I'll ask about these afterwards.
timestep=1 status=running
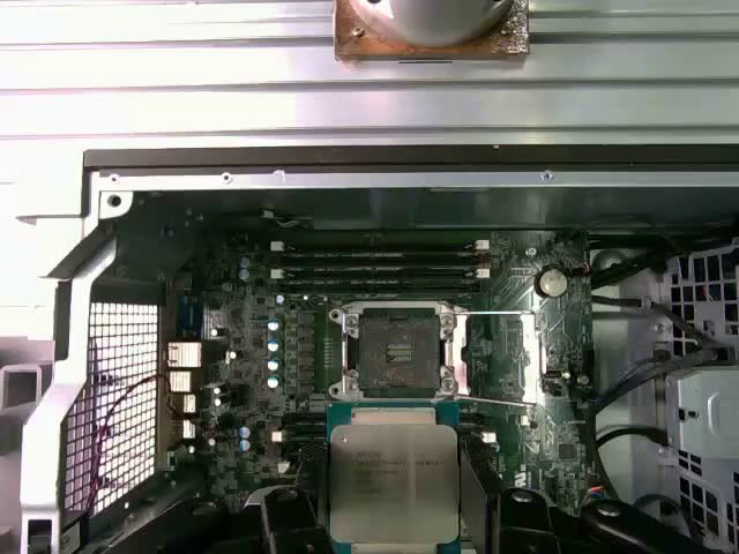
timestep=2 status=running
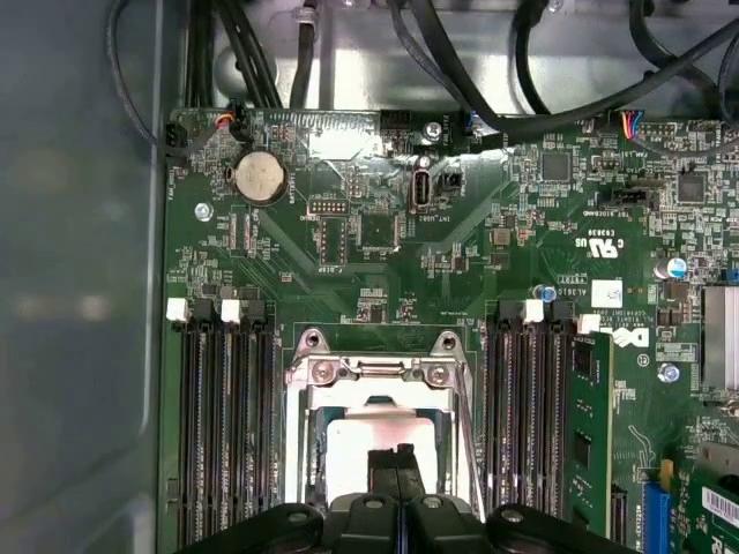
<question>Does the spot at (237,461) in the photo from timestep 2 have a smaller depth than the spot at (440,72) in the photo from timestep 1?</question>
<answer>yes</answer>
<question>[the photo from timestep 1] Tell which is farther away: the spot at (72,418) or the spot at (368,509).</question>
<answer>the spot at (72,418)</answer>
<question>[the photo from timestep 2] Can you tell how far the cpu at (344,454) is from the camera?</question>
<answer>17.8cm</answer>
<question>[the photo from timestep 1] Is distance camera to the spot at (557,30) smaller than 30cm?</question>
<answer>no</answer>
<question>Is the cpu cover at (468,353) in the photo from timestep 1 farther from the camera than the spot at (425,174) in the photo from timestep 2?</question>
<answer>yes</answer>
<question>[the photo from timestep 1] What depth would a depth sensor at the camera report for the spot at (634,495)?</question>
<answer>34.1cm</answer>
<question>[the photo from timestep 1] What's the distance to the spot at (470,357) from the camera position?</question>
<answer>33.7cm</answer>
